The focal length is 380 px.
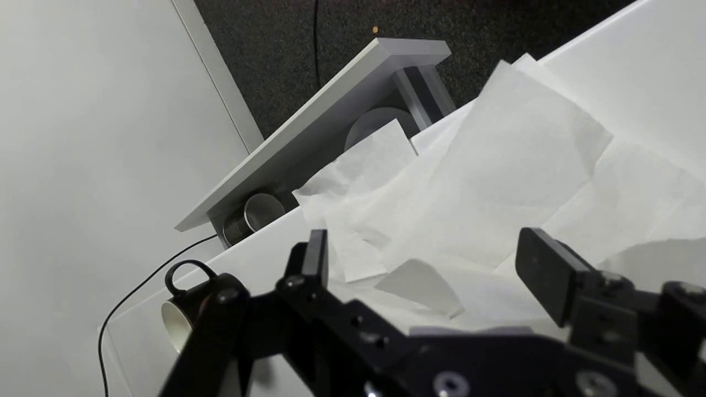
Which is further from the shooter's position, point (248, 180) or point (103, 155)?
point (103, 155)

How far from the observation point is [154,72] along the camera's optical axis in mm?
1523

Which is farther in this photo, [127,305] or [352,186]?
[127,305]

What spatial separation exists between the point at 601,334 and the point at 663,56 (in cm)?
18.9

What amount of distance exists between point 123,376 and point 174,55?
4.106 feet

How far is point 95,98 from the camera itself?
51.65 inches

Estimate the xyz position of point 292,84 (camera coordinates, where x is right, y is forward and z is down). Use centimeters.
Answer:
(-23.5, 160.5, -48.2)

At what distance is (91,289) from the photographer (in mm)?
1118

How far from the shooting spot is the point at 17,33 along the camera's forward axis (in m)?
1.204

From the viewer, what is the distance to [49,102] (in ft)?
3.957

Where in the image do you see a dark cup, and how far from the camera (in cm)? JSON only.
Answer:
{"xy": [264, 213], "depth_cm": 71.8}

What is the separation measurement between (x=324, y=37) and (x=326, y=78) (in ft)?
0.484

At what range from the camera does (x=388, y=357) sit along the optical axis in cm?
8.0

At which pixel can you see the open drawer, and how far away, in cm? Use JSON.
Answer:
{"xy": [331, 105], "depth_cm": 43.6}

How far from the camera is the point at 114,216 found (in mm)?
1229

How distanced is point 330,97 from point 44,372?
1.105 metres

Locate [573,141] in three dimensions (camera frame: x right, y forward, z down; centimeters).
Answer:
(14.0, 23.3, -3.5)

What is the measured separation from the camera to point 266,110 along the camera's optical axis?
5.745ft

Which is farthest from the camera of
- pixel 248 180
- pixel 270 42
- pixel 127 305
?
pixel 270 42
